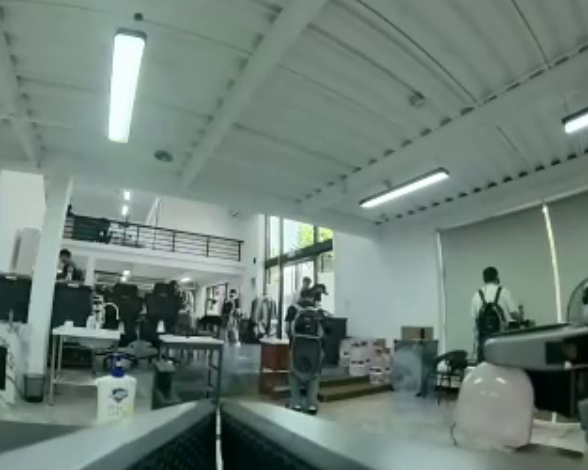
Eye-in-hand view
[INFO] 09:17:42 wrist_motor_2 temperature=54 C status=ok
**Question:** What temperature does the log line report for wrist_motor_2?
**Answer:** The log line reports a temperature of 54 C for wrist_motor_2.

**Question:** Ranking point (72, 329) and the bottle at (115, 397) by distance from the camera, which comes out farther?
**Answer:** point (72, 329)

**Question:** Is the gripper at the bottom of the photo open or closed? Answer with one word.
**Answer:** Closed

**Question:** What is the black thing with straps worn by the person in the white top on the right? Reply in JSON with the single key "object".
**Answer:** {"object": "backpack"}

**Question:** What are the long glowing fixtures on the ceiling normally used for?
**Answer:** They are used to light up the room.

